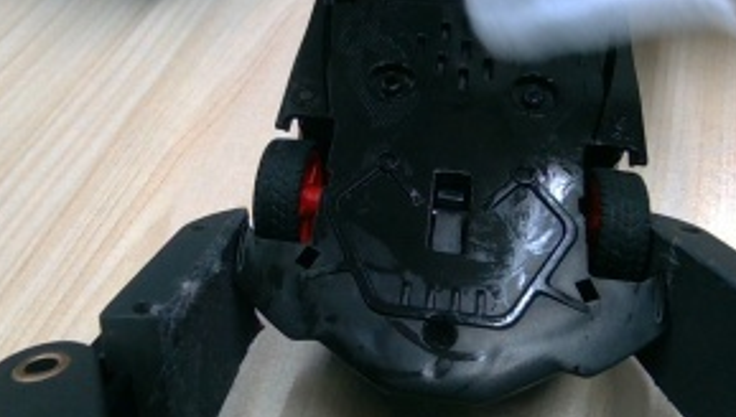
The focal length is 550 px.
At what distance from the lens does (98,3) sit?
0.206 metres

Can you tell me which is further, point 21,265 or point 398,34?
point 21,265

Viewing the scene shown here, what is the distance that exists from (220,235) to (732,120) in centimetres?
12.0

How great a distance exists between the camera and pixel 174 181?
0.491 feet

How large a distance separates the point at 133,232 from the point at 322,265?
0.083 m

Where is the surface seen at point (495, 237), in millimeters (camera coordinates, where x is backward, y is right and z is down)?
(-78, 18, 4)

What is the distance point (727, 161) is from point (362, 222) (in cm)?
9.2

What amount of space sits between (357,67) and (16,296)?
10.7cm

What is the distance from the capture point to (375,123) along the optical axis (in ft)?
0.286

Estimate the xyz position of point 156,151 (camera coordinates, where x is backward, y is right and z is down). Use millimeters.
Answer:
(-157, -59, -16)

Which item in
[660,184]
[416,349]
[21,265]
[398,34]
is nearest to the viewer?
[416,349]

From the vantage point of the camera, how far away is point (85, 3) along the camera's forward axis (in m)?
0.208

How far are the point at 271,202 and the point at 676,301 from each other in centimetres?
6.0

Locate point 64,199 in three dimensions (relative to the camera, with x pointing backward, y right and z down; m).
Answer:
(-0.154, -0.083, -0.002)

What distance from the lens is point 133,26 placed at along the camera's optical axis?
0.635 feet

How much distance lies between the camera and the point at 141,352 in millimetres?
64

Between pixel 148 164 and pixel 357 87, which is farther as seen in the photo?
pixel 148 164

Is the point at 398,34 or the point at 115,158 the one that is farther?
the point at 115,158

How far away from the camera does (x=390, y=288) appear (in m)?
0.076

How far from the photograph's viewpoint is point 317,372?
11.3cm

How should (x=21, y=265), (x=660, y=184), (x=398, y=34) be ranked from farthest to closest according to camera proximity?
1. (x=21, y=265)
2. (x=660, y=184)
3. (x=398, y=34)

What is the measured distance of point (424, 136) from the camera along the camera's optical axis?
0.086 metres

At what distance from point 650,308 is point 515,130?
33 mm
